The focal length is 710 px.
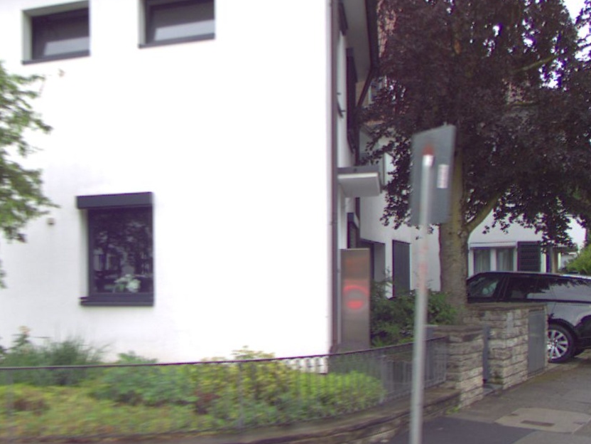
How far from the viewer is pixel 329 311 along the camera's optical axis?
9847 millimetres

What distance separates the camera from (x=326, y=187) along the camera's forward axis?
392 inches

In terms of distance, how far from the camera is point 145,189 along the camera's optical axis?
33.3 ft

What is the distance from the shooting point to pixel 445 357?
32.4ft

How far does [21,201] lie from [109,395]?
2486mm

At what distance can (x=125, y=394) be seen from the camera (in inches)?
311

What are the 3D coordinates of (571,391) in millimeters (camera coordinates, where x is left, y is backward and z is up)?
(-3976, -11468, -2450)

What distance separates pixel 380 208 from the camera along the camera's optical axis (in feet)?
65.3

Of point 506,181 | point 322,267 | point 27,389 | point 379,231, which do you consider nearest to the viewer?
point 27,389

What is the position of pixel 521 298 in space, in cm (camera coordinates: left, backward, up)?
(-409, -1440, -142)

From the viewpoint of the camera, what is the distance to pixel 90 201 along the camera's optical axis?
33.6ft

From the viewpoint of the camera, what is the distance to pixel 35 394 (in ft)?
22.5

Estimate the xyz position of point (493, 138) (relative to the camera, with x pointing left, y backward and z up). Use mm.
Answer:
(-3483, -14263, 1426)

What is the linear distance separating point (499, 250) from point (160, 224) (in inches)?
601

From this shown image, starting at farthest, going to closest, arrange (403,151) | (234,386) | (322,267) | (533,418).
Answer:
(403,151), (322,267), (533,418), (234,386)

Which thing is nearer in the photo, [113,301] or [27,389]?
[27,389]

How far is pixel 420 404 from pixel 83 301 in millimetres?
5028

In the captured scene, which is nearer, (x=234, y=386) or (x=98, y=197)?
(x=234, y=386)

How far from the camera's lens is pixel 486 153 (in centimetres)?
1494

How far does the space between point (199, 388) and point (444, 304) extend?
8.21 meters

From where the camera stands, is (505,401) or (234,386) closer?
(234,386)

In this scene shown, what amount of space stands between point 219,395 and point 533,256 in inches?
669

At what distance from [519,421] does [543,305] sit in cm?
530
